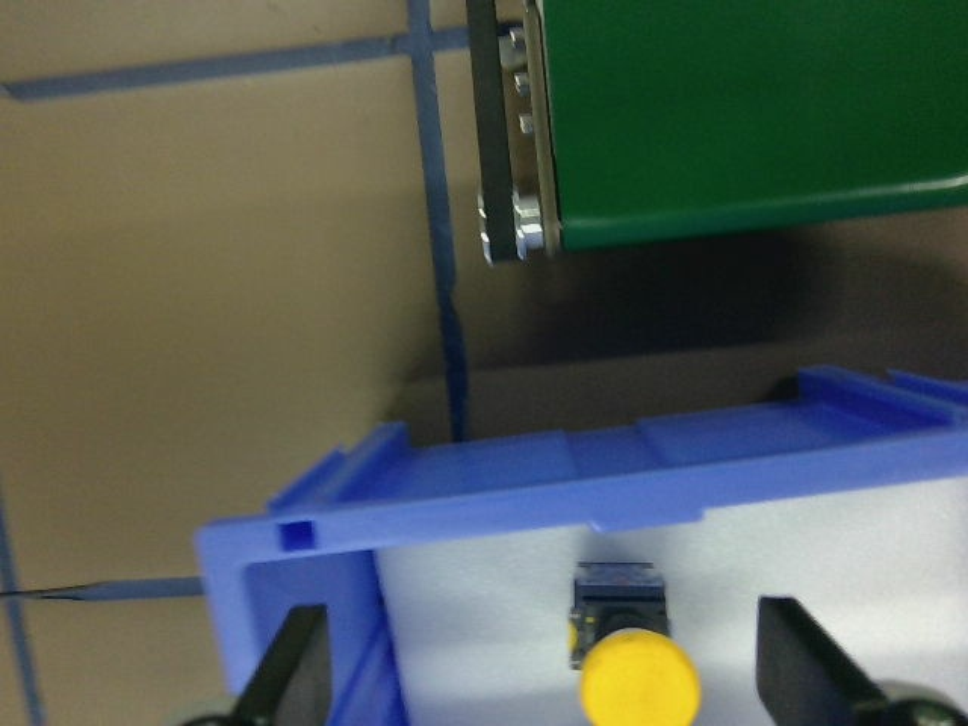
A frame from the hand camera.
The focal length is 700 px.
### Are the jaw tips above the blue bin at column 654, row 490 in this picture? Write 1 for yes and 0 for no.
0

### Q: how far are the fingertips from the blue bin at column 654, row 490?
approx 45 mm

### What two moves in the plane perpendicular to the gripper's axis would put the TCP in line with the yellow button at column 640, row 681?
right: 37 mm, down: 52 mm

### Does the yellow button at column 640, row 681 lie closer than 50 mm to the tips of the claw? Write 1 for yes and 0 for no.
0

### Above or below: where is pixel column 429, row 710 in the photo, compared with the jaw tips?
below

